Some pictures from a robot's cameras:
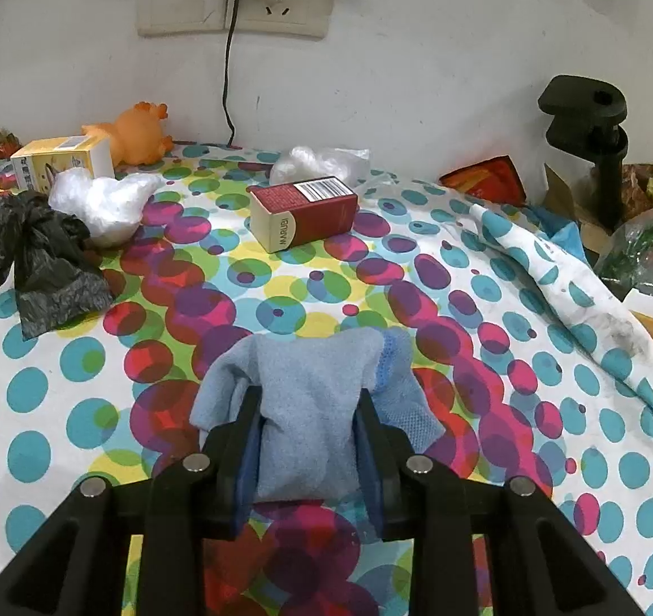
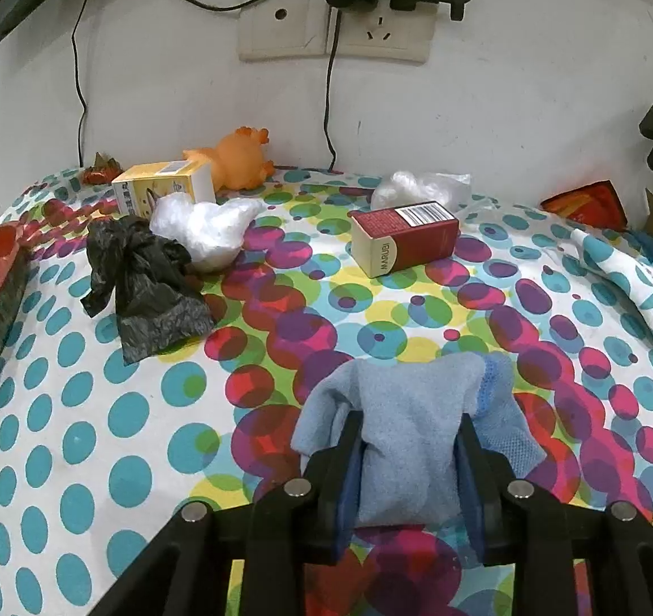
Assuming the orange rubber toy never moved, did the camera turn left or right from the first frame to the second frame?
left

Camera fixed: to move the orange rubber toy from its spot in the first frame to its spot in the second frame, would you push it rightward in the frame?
yes

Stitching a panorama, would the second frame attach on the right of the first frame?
no

